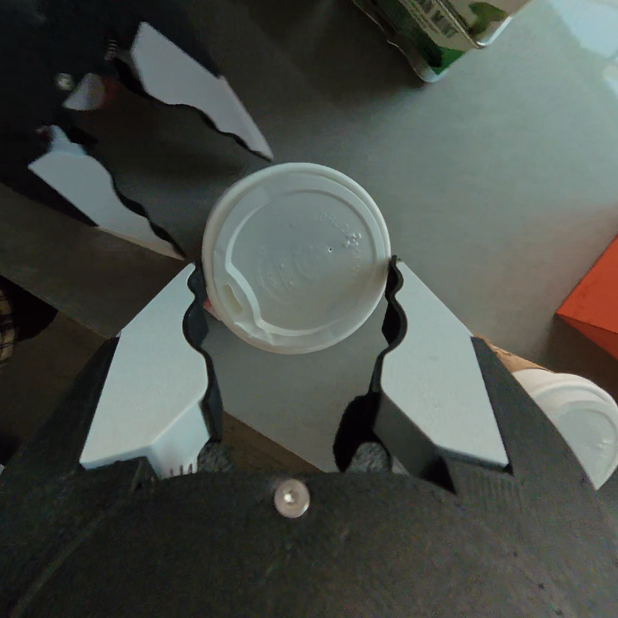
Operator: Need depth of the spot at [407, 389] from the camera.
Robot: 7.5 centimeters
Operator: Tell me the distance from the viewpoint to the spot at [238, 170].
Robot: 22.2 centimeters
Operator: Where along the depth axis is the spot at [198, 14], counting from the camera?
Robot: 18.8 centimeters
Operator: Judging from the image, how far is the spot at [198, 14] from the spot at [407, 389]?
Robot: 26.6 centimeters
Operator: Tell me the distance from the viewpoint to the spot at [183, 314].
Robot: 9.3 centimeters
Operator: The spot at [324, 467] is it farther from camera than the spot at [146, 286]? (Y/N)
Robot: Y
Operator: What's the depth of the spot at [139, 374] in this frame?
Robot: 7.5 centimeters
